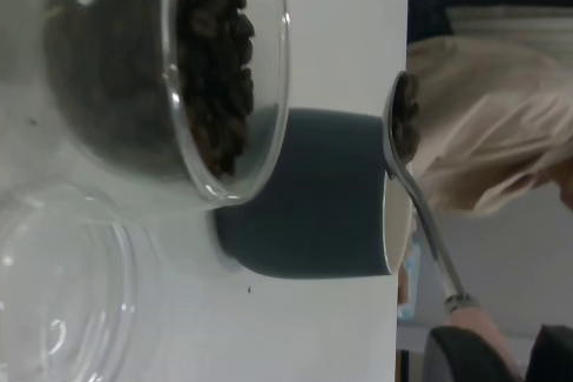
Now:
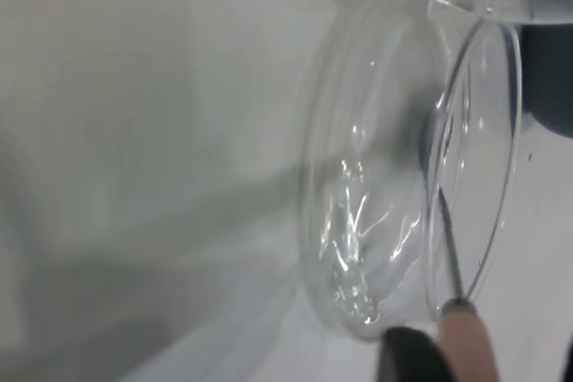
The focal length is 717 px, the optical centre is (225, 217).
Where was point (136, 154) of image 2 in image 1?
out of view
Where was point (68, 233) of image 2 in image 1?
out of view
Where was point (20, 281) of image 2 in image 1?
out of view
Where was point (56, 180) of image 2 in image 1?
out of view
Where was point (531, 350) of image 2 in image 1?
out of view
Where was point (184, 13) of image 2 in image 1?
out of view
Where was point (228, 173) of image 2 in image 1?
out of view
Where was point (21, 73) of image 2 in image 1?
out of view
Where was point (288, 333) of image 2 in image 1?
out of view
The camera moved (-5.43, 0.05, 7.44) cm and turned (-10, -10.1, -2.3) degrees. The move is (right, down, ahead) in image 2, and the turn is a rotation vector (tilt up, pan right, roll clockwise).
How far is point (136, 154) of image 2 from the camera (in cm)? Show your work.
In image 1: out of view, so can't triangulate
Estimated depth: about 11.2 cm
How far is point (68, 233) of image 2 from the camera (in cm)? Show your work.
In image 1: out of view, so can't triangulate
Estimated depth: about 10.4 cm
